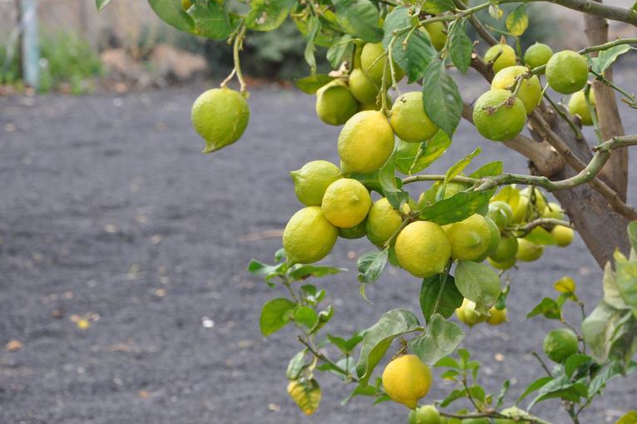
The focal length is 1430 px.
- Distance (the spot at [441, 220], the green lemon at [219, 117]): 0.36 meters
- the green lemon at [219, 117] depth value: 1.88 meters
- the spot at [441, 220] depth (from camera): 1.71 meters
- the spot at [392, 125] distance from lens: 1.76 meters
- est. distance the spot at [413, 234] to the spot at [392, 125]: 0.15 meters
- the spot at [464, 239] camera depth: 1.74 meters
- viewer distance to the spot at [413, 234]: 1.70 meters
